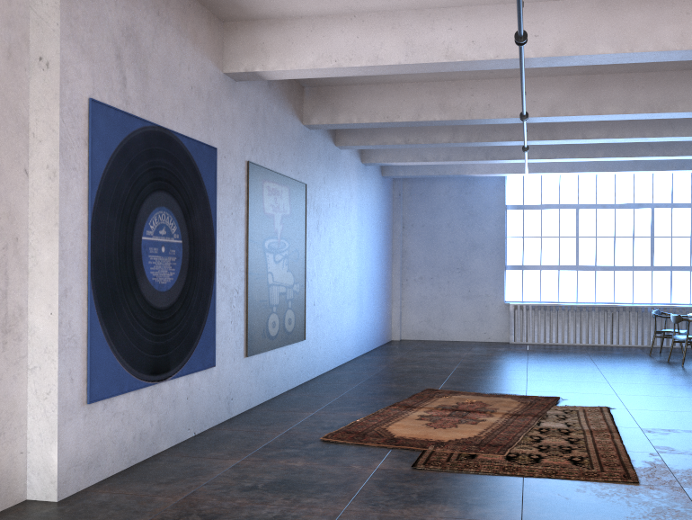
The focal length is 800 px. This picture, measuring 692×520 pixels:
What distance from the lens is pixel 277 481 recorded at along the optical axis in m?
5.69

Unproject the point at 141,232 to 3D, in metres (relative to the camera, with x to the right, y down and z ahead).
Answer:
(-1.60, -0.21, 6.26)

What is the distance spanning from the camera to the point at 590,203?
1701cm

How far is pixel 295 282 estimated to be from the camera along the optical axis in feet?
33.9

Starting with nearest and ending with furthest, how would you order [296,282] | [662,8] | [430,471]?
1. [430,471]
2. [662,8]
3. [296,282]

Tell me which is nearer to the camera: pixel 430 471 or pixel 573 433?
pixel 430 471

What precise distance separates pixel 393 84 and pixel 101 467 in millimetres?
6502

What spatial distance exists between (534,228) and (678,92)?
778 centimetres

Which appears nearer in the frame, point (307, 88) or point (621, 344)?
point (307, 88)

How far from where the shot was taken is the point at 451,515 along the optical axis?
193 inches

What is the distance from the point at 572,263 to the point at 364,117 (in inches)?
326

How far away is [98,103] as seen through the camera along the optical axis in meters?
5.64

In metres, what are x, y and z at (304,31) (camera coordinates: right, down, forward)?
(-0.41, -2.20, 7.75)

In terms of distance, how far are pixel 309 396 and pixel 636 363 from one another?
6456 mm

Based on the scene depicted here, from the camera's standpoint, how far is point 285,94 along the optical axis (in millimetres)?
9925

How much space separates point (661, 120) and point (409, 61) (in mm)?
5519

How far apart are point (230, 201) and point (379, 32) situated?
2.23m

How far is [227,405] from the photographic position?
808cm

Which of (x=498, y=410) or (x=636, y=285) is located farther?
(x=636, y=285)

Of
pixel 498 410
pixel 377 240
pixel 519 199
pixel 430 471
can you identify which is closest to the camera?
pixel 430 471

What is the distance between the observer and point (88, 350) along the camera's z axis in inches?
217

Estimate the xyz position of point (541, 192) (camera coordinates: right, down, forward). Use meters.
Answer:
(4.24, -1.47, 17.25)

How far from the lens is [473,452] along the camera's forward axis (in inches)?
259
